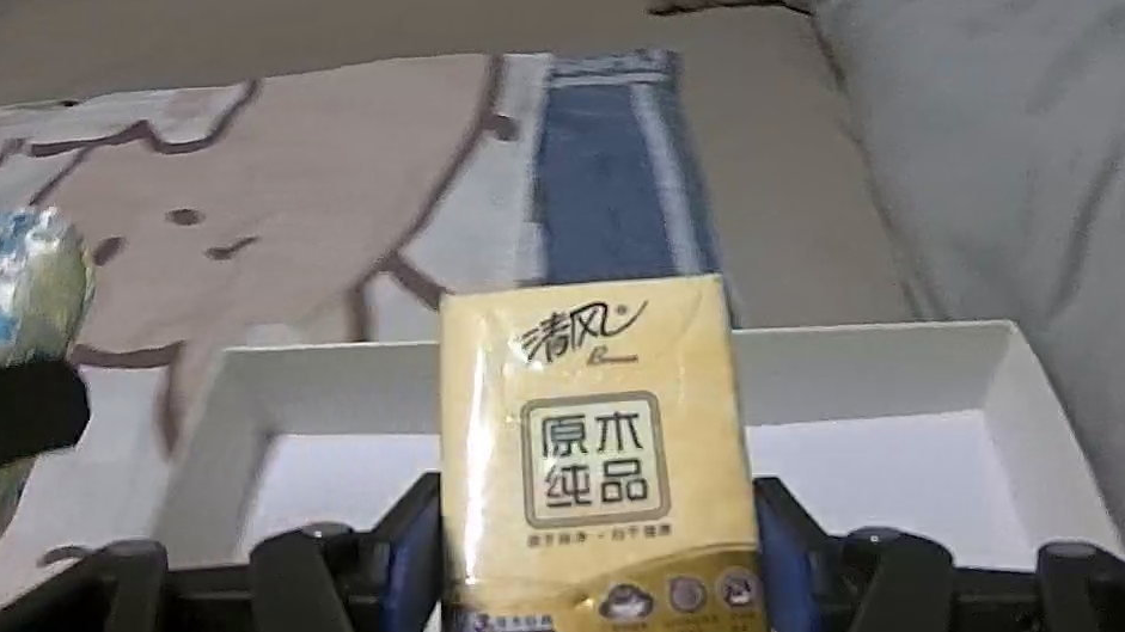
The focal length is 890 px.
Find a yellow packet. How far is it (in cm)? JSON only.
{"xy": [599, 504], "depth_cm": 12.7}
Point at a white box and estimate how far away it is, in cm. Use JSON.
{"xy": [931, 429], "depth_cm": 35.0}
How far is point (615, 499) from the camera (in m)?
0.13
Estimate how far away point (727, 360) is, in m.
0.14
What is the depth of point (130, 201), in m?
0.51
